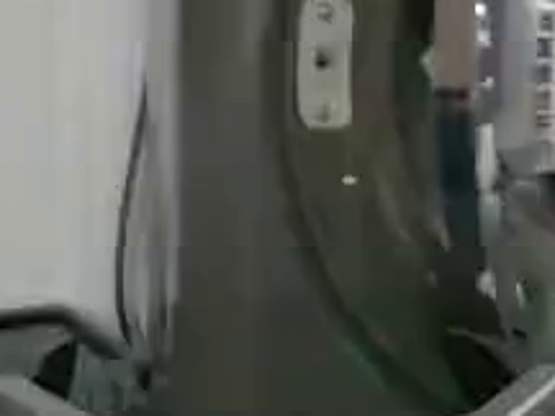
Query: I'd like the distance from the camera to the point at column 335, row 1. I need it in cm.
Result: Depth: 51.7 cm.
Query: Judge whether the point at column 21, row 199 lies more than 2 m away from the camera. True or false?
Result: false
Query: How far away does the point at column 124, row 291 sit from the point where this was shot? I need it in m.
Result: Around 1.131 m.
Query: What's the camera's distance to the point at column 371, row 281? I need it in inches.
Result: 21.5 in, roughly.
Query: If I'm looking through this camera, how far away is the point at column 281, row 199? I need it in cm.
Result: Depth: 53.0 cm.
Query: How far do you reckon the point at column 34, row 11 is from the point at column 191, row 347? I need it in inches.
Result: My estimate is 25.0 in.
